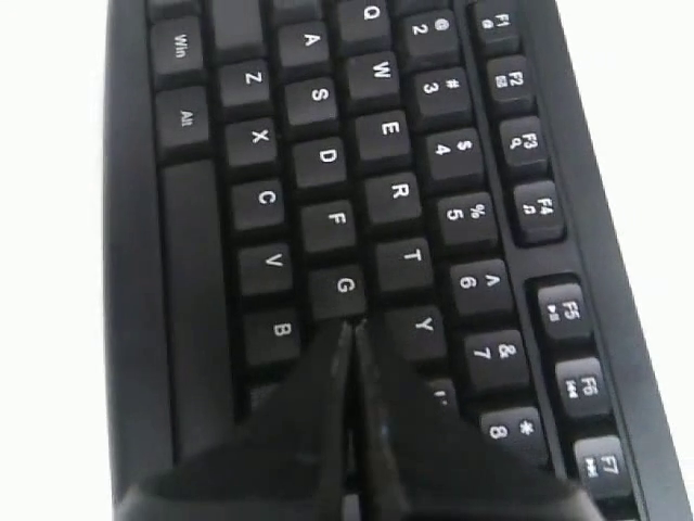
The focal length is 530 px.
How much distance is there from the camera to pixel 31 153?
17.8cm

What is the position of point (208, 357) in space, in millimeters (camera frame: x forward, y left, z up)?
(143, 37, -32)

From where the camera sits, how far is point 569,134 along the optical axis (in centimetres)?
14.9

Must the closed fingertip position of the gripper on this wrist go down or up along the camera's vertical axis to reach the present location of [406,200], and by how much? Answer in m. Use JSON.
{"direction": "up", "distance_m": 0.044}

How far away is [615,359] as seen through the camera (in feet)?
0.443

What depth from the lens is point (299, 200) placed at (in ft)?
0.495

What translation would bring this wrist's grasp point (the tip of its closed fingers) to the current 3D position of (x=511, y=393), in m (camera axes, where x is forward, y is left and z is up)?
(0.014, -0.040, -0.005)

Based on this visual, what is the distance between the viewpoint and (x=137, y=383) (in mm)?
147

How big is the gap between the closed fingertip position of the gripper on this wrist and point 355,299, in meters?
0.028

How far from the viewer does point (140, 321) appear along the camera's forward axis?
151 millimetres

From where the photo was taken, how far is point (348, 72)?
15.6cm

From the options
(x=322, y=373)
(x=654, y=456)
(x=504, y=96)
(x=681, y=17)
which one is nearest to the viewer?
(x=322, y=373)

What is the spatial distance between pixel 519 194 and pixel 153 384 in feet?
0.365

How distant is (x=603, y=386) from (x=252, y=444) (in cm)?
10.0

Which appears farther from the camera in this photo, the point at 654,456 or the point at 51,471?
the point at 51,471

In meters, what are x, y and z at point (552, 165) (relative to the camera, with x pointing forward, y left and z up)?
(0.147, -0.056, 0.020)

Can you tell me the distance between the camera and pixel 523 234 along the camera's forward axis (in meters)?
0.142

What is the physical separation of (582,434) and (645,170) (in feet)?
0.265

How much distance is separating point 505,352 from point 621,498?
0.136ft

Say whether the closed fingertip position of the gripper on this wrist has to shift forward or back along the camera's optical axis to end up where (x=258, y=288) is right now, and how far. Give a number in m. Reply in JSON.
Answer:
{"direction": "forward", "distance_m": 0.025}

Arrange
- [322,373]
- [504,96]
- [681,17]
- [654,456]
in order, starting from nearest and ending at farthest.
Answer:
[322,373], [654,456], [504,96], [681,17]

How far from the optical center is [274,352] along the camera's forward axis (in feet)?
0.463

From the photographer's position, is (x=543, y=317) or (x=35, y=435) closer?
(x=543, y=317)

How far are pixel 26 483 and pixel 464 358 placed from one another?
131mm

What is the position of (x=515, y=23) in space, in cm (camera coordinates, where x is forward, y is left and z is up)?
(15.5, -4.9, 6.2)

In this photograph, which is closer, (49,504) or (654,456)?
(654,456)

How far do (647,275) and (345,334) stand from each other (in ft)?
0.329
